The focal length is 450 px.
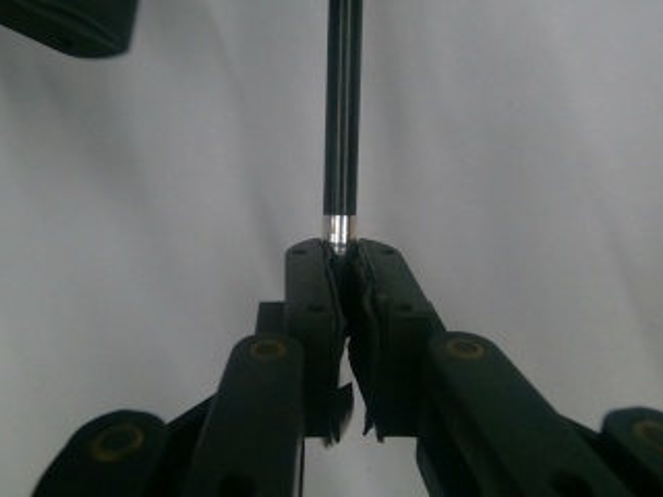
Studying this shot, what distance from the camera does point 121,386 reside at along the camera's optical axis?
0.491 ft

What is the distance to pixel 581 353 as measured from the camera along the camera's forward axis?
157 millimetres

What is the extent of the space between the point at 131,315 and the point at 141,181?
45 mm

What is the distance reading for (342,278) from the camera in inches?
3.52

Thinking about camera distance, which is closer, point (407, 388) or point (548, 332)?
point (407, 388)

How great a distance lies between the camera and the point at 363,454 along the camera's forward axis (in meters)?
0.156

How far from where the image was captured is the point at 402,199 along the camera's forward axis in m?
0.149

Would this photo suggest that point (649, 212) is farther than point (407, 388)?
Yes

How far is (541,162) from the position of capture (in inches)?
5.92

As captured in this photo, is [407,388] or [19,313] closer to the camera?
[407,388]

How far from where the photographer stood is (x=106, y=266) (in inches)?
5.75

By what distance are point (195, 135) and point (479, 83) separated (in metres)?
0.093

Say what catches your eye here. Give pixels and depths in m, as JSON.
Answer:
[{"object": "slim black pen", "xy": [340, 114], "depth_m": 0.082}]

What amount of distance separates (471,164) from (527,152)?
0.061 feet

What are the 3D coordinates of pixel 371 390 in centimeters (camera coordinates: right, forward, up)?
(0.6, 7.4, -2.3)

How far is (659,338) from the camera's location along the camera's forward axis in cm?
15.7

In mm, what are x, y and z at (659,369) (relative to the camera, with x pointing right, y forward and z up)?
(110, 158, -41)

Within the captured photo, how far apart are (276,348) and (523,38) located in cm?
13.4
